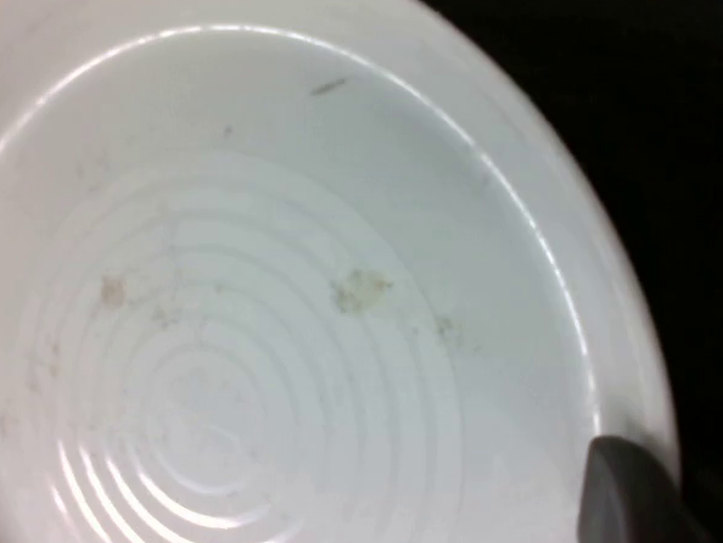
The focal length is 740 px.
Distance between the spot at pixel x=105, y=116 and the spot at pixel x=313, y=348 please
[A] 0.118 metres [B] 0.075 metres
B
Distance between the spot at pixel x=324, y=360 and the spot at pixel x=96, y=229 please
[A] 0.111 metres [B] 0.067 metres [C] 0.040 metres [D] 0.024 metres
B
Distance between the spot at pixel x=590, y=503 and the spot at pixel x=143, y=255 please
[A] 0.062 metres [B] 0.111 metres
B
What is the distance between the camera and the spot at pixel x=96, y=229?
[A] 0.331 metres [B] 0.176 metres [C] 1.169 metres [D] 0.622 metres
B
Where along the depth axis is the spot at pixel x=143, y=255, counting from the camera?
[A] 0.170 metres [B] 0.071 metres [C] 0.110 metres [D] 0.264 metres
A
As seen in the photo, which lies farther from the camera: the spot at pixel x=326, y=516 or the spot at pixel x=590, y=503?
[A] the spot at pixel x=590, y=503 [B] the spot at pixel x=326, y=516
B
